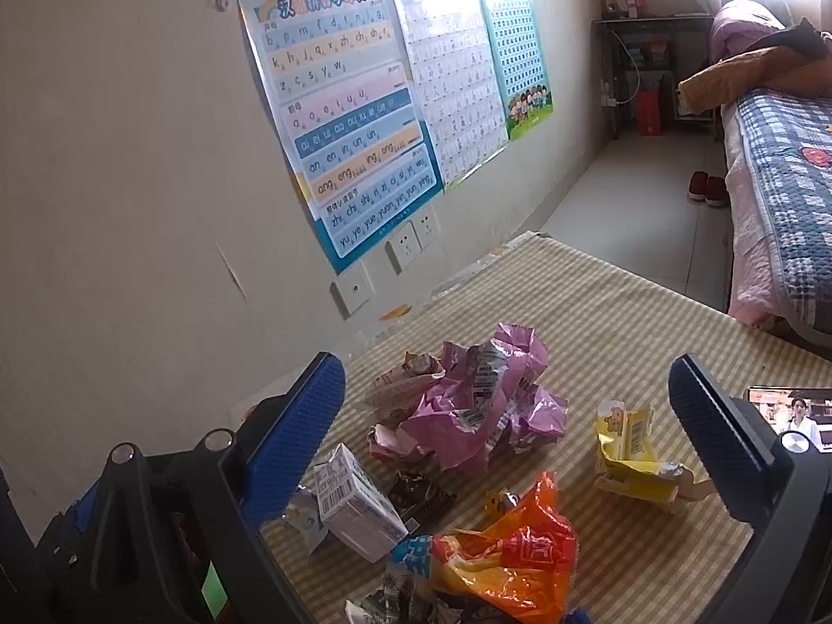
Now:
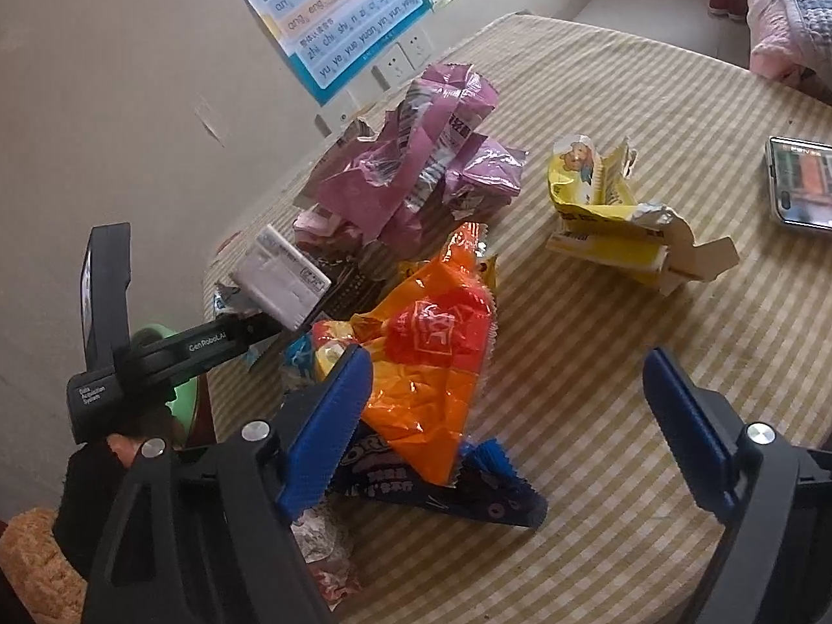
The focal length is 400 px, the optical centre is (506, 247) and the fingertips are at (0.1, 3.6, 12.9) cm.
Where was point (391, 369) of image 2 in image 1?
[507, 572]
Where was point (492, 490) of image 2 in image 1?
out of view
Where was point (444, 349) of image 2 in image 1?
[547, 559]
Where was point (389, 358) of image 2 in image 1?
[504, 565]
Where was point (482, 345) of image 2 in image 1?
[572, 556]
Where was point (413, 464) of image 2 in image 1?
out of view
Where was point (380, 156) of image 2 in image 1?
[453, 396]
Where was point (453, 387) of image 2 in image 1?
[557, 582]
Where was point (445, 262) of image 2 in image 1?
[538, 503]
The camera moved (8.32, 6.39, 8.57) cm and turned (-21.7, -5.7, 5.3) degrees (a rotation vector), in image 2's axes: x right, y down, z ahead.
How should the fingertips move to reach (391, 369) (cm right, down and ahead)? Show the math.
Same point in image 1: (507, 572)
Lens distortion: too large to triangulate
Estimated depth ≈ 15.6 cm
Right of the camera ≈ -4.8 cm
Down from the camera ≈ 5.0 cm
Offset = (right, down, depth) - fingertips = (-4.8, 5.0, 15.6) - (0.1, 3.6, 12.9) = (-4.9, 1.4, 2.7) cm
Would closing now pinch that exact spot? no
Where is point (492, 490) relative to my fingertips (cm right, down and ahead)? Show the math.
Same point in image 1: out of view, so can't triangulate
Estimated depth ≈ 14.9 cm
Right of the camera ≈ -0.6 cm
Down from the camera ≈ 10.4 cm
Offset = (right, down, depth) - fingertips = (-0.6, 10.4, 14.9) - (0.1, 3.6, 12.9) = (-0.7, 6.8, 2.0) cm
Would closing now pinch that exact spot? no
